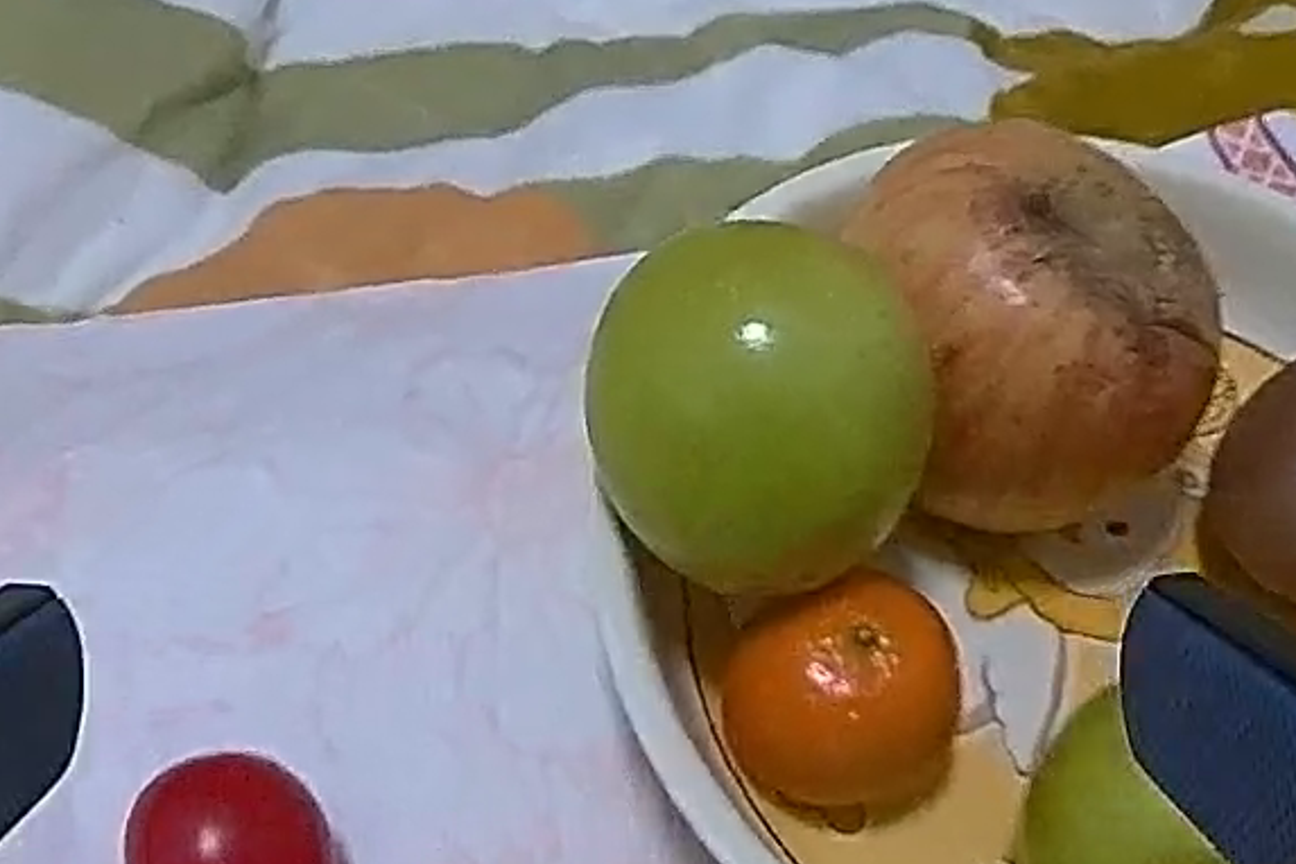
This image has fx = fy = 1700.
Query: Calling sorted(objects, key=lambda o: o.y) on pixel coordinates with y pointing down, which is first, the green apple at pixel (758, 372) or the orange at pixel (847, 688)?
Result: The green apple
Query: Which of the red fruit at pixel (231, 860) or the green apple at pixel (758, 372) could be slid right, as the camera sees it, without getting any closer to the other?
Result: The green apple
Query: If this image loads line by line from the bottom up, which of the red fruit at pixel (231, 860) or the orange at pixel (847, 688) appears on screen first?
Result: The red fruit
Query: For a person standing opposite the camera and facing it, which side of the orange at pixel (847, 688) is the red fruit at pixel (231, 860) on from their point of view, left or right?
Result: Right
